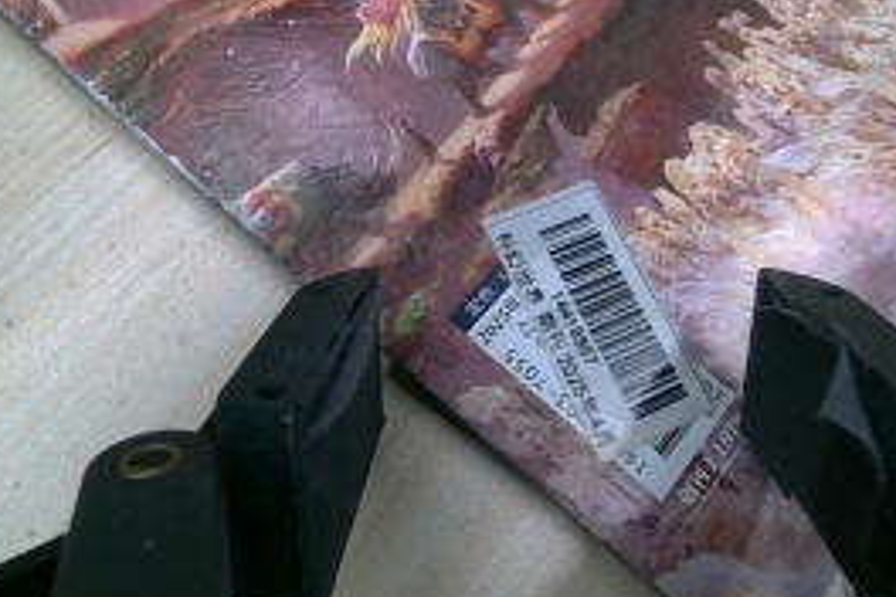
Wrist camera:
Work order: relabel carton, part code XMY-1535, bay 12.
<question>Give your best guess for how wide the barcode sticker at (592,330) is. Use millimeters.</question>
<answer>It measures about 20 mm.</answer>
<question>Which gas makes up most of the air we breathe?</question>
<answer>Nitrogen</answer>
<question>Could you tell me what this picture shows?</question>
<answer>A pair of black gripper fingers is held over a glossy, painted-looking cover with stuck-on labels, lying on a light wood-grain surface.</answer>
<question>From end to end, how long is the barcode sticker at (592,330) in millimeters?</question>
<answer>42 mm or so.</answer>
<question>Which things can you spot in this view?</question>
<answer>There is a colourfully illustrated book or magazine, overlapping white labels with a barcode, a pale wood-grain surface and two black gripper fingers.</answer>
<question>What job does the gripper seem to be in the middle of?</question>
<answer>Possibly reaching for the labelled publication</answer>
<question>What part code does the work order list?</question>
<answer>XMY-1535</answer>
